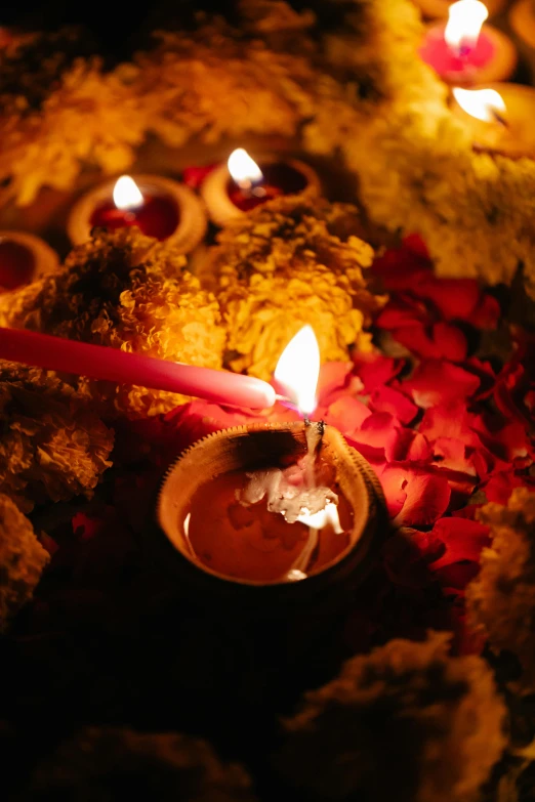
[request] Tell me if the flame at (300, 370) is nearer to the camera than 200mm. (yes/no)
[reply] No
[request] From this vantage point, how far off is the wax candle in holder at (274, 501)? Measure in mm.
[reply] 313mm.
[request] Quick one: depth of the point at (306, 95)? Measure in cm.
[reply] It's roughly 44.6cm from the lens.
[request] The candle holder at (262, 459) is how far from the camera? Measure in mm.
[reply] Roughly 317mm from the viewpoint.
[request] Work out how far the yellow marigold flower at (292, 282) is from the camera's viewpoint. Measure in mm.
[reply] Maybe 361mm.
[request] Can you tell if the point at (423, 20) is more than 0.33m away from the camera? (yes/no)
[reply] Yes
